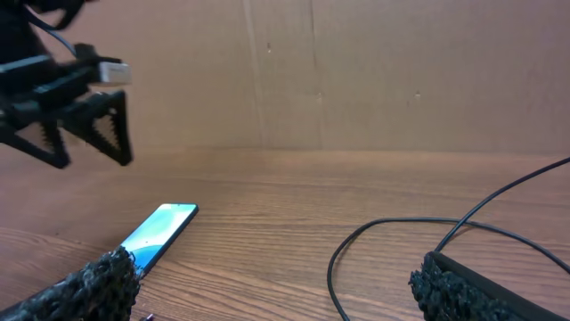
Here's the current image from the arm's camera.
The off-center distance of the phone located at (x=147, y=243) from the gripper centerline is 19 cm left.
Along the tool axis, the phone located at (x=147, y=243) sits beyond the tool tip by 25 cm.
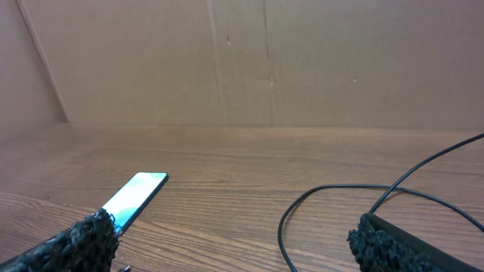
The off-center distance of the phone located at (x=125, y=206) from the gripper centerline is 19 cm left.
Along the tool axis, the phone located at (x=125, y=206) sits beyond the tool tip by 25 cm.
